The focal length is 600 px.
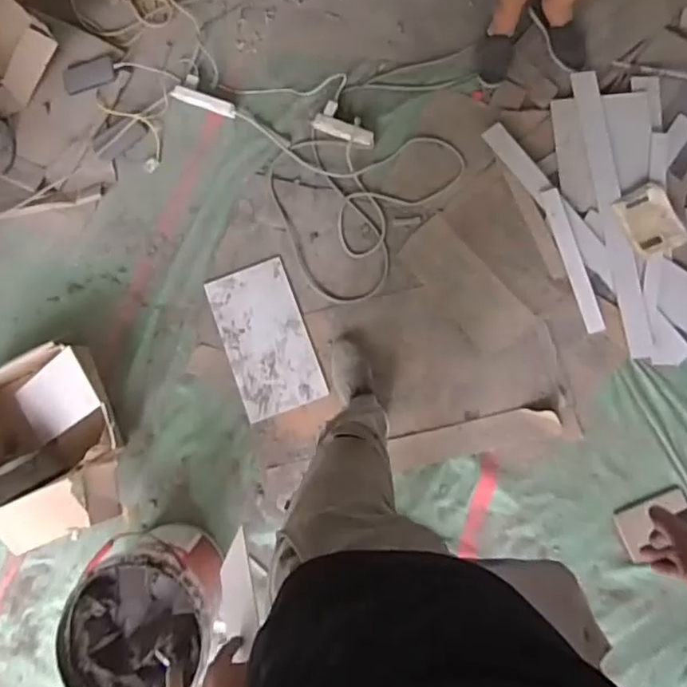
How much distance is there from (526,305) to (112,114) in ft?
4.322

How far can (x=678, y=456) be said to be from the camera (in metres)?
1.729

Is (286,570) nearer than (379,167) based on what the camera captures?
Yes

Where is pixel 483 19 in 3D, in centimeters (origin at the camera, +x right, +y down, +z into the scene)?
(41.1, -96.1, 166.7)

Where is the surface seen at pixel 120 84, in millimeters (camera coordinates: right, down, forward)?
(-667, -776, 1649)

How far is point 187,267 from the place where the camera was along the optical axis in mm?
1661

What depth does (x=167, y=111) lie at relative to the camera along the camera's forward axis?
1658 mm

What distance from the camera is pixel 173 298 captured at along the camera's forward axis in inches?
65.59

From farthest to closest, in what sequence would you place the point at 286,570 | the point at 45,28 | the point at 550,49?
the point at 550,49, the point at 45,28, the point at 286,570

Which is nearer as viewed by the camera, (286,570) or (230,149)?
(286,570)

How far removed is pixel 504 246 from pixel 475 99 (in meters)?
0.435

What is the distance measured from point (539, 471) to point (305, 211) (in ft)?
3.079

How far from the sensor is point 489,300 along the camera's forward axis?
1.694 m

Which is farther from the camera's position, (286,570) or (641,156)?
(641,156)

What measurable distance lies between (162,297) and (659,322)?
4.504ft

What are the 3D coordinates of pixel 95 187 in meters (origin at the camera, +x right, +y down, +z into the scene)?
(-0.719, -0.457, 1.641)

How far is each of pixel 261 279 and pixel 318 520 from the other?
99.3cm

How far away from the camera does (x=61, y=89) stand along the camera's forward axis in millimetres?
1637

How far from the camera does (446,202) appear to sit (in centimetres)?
167.5

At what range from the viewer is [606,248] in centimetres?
167.6

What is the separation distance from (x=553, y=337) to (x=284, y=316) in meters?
0.739

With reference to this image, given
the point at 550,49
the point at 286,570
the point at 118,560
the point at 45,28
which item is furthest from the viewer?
the point at 550,49

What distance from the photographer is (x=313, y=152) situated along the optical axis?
5.502 feet
